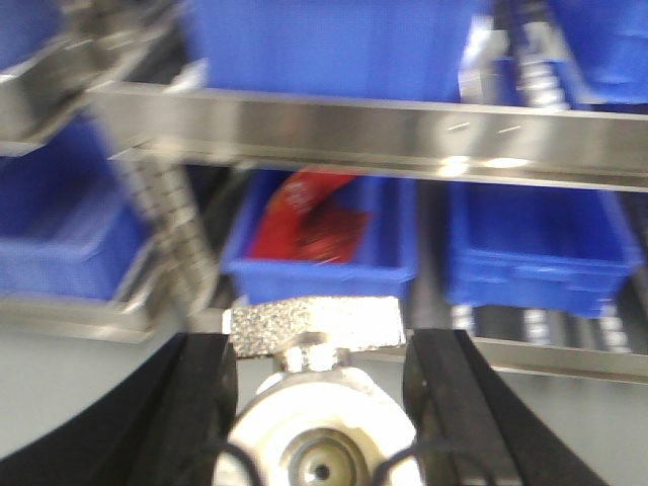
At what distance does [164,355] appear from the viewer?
0.102 m

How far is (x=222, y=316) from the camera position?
1.082 metres

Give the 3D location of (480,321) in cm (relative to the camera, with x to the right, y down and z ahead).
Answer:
(36.5, 21.9, 109.1)

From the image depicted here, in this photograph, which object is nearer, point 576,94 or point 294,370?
point 294,370

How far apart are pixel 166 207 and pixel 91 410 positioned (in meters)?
0.758

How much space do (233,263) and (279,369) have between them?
0.836 metres

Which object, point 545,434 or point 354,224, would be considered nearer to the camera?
point 545,434

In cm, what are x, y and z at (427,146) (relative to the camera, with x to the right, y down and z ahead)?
(14.6, -9.4, 63.4)

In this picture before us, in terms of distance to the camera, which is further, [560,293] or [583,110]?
[560,293]

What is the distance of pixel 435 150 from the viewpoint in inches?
25.02

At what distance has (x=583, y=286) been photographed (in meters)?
0.963

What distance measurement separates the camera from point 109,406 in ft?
0.273

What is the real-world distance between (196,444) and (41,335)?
1417mm

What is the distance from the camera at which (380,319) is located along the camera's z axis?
0.421 ft

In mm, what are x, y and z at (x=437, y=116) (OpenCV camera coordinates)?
(151, -124, 602)

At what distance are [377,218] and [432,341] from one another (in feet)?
3.345

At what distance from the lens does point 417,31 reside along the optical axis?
0.562m

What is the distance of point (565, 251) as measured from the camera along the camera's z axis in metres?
1.077

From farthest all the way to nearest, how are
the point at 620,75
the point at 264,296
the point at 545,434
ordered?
the point at 264,296 > the point at 620,75 > the point at 545,434

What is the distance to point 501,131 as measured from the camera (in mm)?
608

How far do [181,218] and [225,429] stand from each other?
77.6cm

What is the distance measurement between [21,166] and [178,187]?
0.749m

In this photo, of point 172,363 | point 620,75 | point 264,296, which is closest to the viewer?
point 172,363
